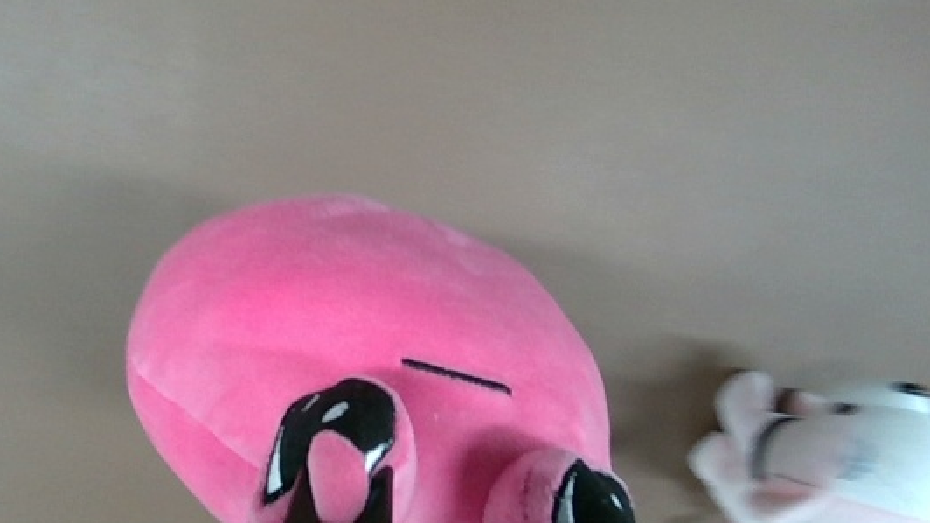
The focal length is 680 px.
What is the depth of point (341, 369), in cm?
19.0
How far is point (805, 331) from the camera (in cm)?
54.5
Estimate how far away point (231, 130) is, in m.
0.478
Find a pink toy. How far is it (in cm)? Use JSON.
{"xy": [343, 336], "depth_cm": 19.6}
